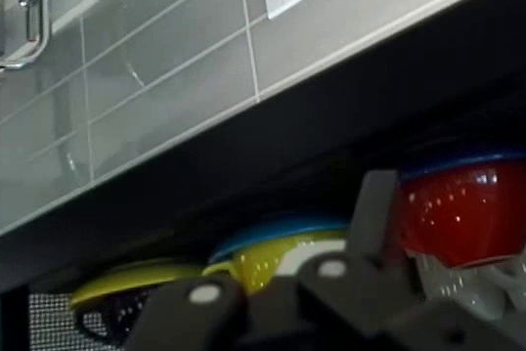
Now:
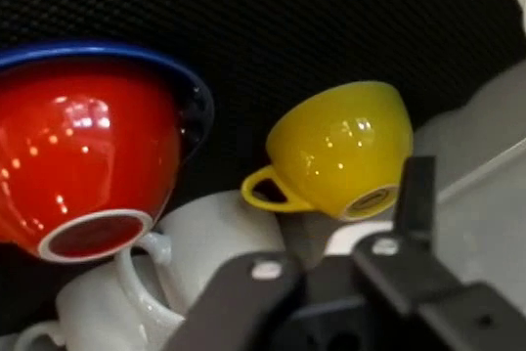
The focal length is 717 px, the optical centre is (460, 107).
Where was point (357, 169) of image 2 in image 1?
out of view
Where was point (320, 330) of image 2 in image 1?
on the gripper
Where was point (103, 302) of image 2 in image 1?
hidden
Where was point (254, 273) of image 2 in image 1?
on the gripper
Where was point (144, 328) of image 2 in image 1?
hidden
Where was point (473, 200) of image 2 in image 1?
out of view
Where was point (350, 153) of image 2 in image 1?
out of view
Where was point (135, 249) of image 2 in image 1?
hidden
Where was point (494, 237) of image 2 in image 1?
out of view
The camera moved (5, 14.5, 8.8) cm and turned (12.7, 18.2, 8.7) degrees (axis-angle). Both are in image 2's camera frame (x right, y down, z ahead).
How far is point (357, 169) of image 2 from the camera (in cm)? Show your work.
In image 1: out of view, so can't triangulate
Depth by eye ≈ 44.2 cm
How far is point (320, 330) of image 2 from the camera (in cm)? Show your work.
In image 1: it moves with the camera, so can't triangulate
Depth by eye ≈ 11.4 cm
